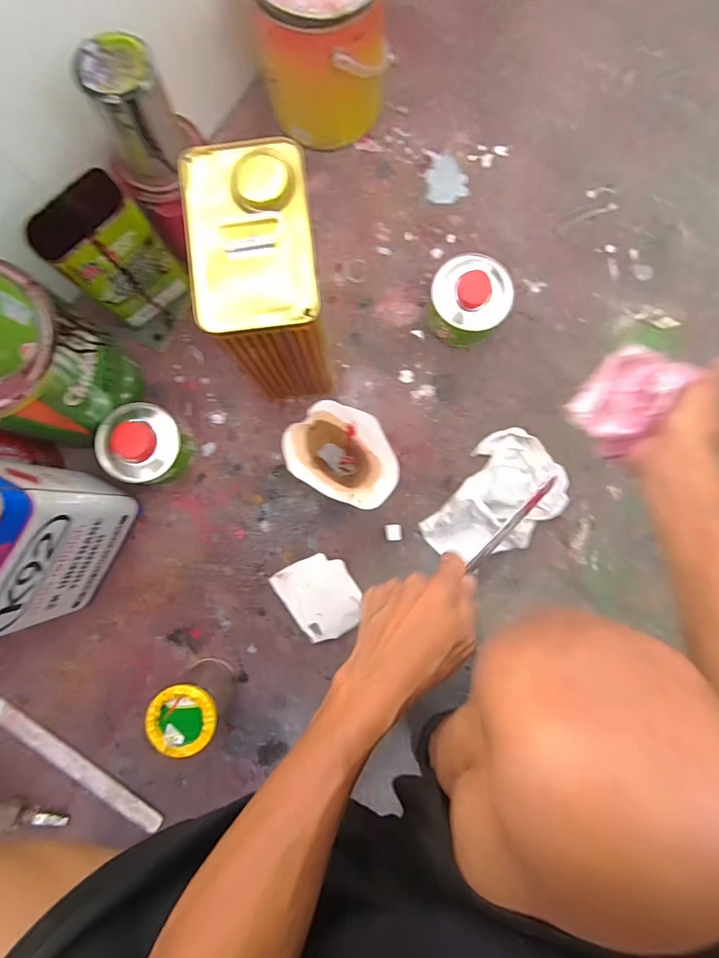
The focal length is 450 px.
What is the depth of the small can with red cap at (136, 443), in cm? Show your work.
Opposite edges: (93, 443), (192, 443)
Physical size ≈ 13.1 cm
Apparent size = 192 - 93 = 99 px
Depth = focal length * physical size / apparent size = 450 * 13.1 / 99 = 59.5 cm
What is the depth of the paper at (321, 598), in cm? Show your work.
Opposite edges: (298, 561), (344, 635)
Physical size ≈ 11.6 cm
Apparent size = sqrt((344 - 298)^2 + (635 - 561)^2) = 87 px
Depth = focal length * physical size / apparent size = 450 * 11.6 / 87 = 60.0 cm
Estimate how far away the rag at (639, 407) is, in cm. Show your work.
Opposite edges: (688, 362), (604, 457)
Physical size ≈ 12.3 cm
Apparent size = sqrt((688 - 604)^2 + (457 - 362)^2) = 127 px
Depth = focal length * physical size / apparent size = 450 * 12.3 / 127 = 43.6 cm
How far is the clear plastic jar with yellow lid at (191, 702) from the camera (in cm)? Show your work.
Opposite edges: (214, 657), (164, 756)
Physical size ≈ 13.5 cm
Apparent size = sqrt((214 - 164)^2 + (756 - 657)^2) = 111 px
Depth = focal length * physical size / apparent size = 450 * 13.5 / 111 = 54.7 cm
